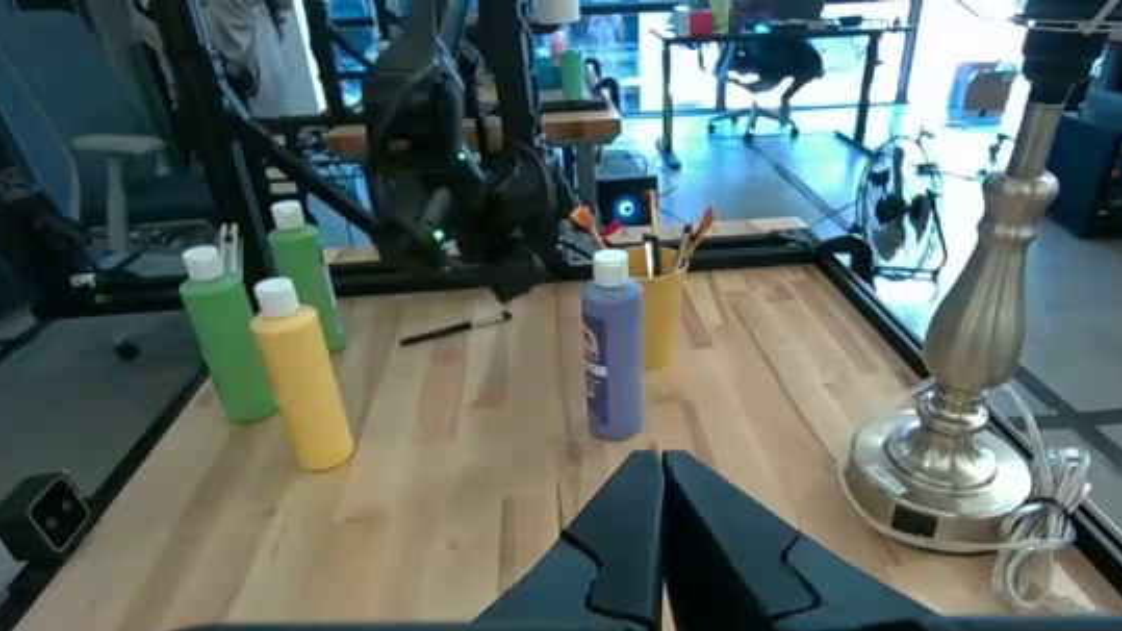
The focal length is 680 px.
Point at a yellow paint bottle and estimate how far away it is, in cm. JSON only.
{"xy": [286, 325], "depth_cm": 50.2}
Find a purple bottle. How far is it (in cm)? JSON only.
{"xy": [615, 298], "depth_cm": 52.5}
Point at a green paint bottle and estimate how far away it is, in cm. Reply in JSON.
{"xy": [217, 303], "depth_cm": 57.0}
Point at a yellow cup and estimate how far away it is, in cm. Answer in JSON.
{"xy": [665, 288], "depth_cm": 64.1}
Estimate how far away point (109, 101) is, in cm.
221.3
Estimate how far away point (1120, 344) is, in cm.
230.7
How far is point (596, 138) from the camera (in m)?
1.651
